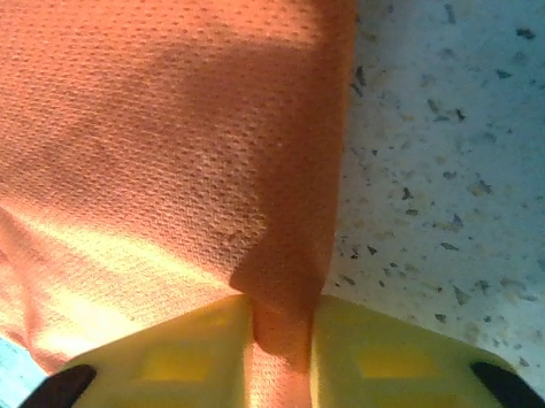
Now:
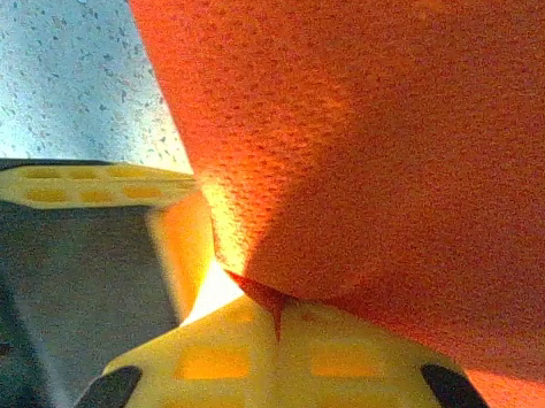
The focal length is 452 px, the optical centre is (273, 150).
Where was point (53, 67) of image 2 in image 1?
out of view
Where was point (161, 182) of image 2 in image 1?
out of view
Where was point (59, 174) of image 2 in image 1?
out of view
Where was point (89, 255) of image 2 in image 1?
out of view
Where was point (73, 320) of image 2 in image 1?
out of view
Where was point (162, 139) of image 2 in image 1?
out of view
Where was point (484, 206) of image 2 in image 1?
out of view
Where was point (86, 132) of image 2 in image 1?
out of view
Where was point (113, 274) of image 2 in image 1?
out of view
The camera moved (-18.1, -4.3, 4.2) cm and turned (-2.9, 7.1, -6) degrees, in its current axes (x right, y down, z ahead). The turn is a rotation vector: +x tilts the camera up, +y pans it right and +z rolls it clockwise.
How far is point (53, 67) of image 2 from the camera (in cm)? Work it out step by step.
In image 1: out of view, so can't triangulate
Estimated depth ≈ 16.8 cm
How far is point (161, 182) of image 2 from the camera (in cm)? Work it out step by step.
In image 1: out of view, so can't triangulate
Estimated depth ≈ 13.1 cm
